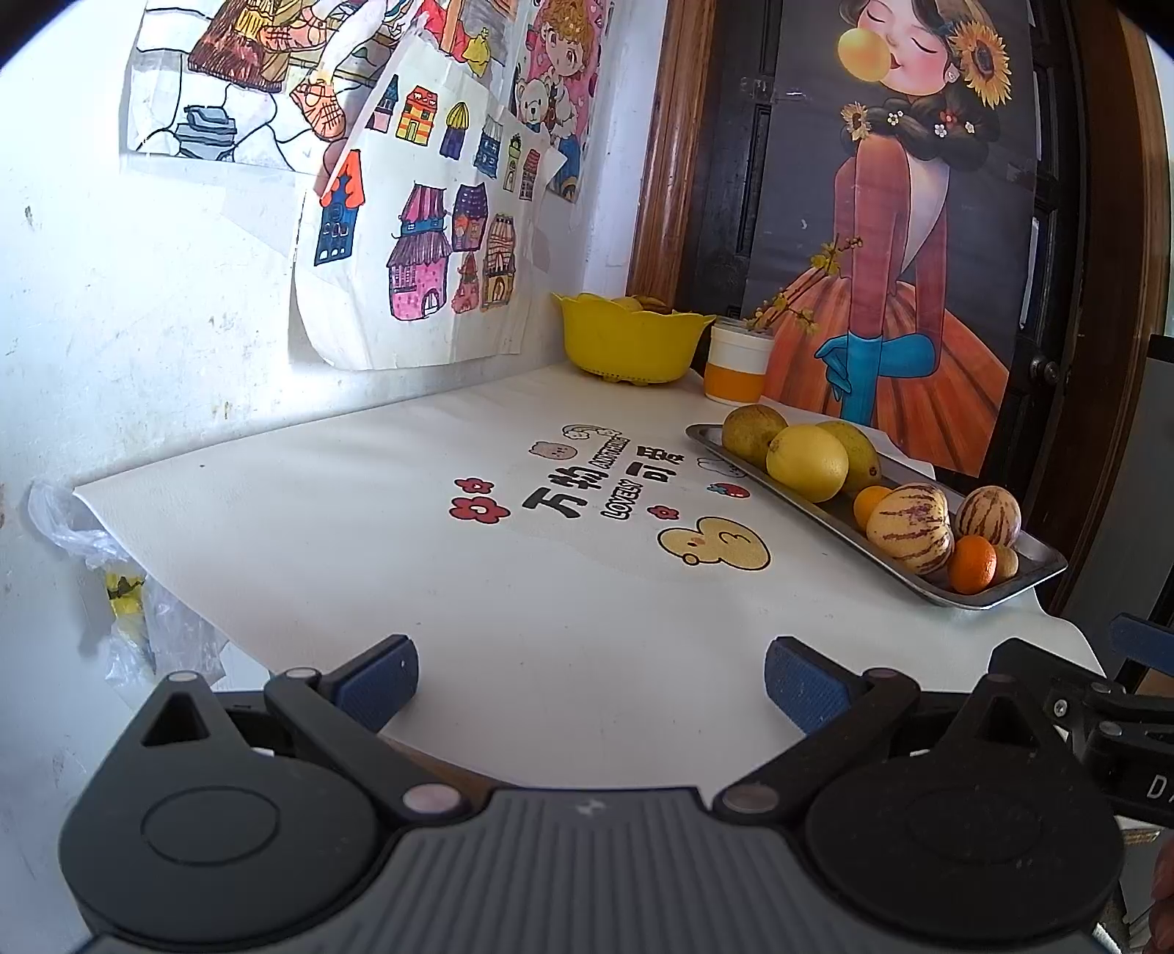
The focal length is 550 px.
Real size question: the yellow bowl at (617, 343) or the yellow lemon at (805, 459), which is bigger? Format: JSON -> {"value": "yellow bowl"}
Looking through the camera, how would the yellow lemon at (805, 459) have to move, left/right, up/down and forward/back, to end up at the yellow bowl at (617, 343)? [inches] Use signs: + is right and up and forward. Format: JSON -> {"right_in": -4.3, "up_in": 6.4, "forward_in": 11.1}
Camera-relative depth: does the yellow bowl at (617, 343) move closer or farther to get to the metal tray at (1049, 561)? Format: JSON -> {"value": "closer"}
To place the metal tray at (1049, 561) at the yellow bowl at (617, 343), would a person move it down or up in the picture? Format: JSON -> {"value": "up"}
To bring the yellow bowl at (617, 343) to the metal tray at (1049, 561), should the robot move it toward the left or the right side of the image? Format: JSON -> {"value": "right"}
